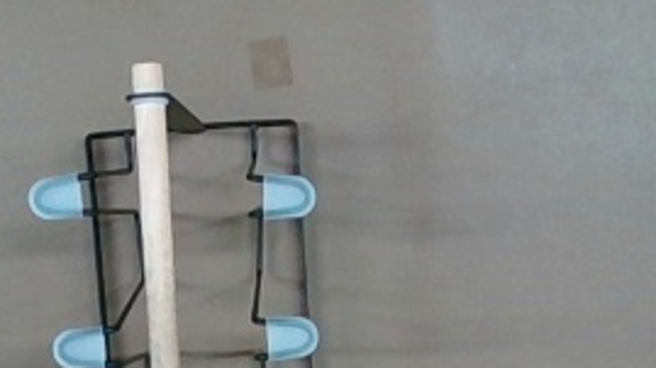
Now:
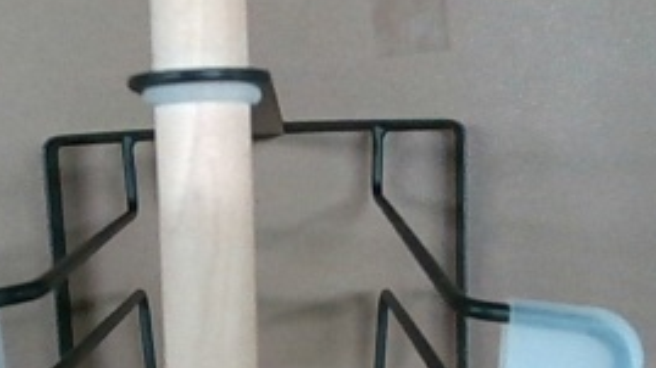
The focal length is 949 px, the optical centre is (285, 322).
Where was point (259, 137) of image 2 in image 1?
[194, 131]
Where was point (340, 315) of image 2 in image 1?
[240, 224]
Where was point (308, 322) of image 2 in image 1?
[224, 228]
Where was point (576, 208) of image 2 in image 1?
[361, 165]
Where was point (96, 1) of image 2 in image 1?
[111, 64]
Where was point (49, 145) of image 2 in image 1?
[88, 137]
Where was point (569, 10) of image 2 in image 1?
[352, 64]
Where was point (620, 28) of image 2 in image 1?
[378, 72]
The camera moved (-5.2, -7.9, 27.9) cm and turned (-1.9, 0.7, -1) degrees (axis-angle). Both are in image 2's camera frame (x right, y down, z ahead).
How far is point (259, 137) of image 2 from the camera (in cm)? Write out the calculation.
In image 1: (194, 131)
Lens distortion: small
Corrected for the turn = (194, 131) rotated by (1.9, -0.7, 1) degrees = (185, 96)
Parallax in x = 185 - 259 = -74 px
Pixels from centre = 185 - 285 = -100 px
Depth = (focal length * move right - pixels from centre * move ahead) / parallax = (949 * (-5.2) - (-100) * 27.9) / (-74) = (-4934.8 - (-2790)) / (-74) = -2144.8 / (-74) = 29.0 cm
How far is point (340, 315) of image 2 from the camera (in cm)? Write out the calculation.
In image 1: (240, 224)
Lens distortion: small
Corrected for the turn = (240, 224) rotated by (1.9, -0.7, 1) degrees = (230, 191)
Parallax in y = 191 - 315 = -124 px
Pixels from centre = 191 - 322 = -131 px
Depth = (focal length * move down - pixels from centre * move ahead) / parallax = (949 * (-7.9) - (-131) * 27.9) / (-124) = (-7497.1 - (-3654.9)) / (-124) = -3842.2 / (-124) = 31.0 cm
